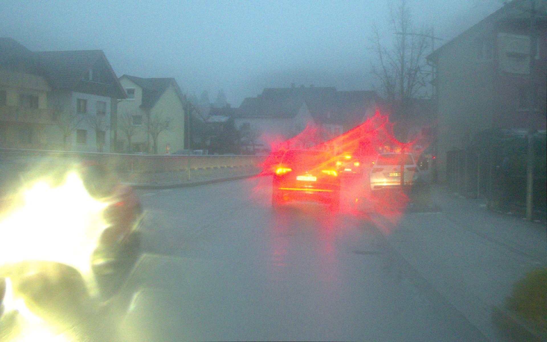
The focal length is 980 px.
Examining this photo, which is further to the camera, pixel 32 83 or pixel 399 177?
pixel 32 83

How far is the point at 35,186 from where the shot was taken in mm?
10507

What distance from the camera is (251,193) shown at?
24.8 m

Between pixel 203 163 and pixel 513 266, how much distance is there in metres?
31.5

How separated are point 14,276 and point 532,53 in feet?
47.3

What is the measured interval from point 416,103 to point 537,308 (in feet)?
59.7

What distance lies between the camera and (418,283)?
444 inches

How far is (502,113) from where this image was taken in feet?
171

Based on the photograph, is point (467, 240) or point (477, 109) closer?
point (467, 240)

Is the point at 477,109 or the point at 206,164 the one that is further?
the point at 477,109

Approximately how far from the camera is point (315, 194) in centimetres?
2487

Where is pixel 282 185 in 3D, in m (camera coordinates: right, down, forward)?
(0.28, 0.47, 24.94)

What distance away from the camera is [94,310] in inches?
401

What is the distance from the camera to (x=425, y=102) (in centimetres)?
2637

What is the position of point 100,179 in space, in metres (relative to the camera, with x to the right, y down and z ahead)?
(-2.14, 0.15, 12.17)

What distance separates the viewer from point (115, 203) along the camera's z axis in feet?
39.1

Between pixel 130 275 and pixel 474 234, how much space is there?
8100 millimetres

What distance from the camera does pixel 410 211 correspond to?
24.7 m

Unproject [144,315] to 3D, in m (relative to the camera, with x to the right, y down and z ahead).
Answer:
(-1.15, 1.33, 8.85)

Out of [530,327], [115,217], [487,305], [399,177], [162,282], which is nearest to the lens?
[530,327]

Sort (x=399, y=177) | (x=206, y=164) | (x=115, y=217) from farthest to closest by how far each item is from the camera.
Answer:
(x=206, y=164) → (x=399, y=177) → (x=115, y=217)

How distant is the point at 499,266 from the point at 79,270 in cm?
558

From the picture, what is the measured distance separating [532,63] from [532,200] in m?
4.29
